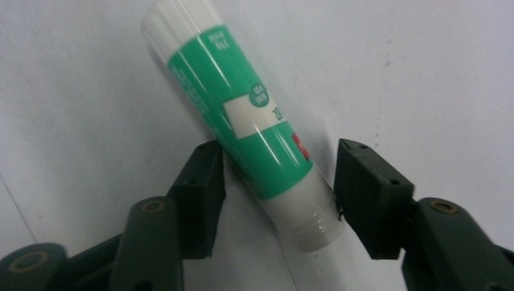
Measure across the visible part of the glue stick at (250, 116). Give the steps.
Actual span ≈ 2.3 cm
Edges: (217, 139), (274, 101)
Span in pixels = sqrt((274 - 217)^2 + (139 - 101)^2) = 69 px
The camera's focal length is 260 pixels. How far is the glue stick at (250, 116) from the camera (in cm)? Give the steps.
Distance from the camera = focal length * actual span / span in pixels = 260 * 2.3 / 69 = 8.7 cm
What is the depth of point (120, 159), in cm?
10.8
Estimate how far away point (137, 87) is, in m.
0.104
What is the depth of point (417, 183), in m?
0.123
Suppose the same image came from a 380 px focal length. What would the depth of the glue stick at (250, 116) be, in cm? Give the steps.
Distance from the camera = focal length * actual span / span in pixels = 380 * 2.3 / 69 = 12.7 cm
